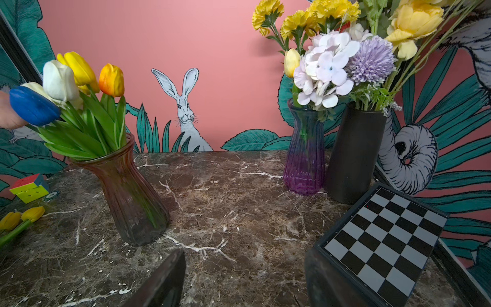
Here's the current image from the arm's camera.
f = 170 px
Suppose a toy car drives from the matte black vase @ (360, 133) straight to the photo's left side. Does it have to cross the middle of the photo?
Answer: yes
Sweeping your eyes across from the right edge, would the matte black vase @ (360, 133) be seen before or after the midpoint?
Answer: before
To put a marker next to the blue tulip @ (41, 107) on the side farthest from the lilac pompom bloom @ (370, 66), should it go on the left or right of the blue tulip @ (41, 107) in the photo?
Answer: left
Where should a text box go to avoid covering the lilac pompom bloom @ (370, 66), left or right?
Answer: left
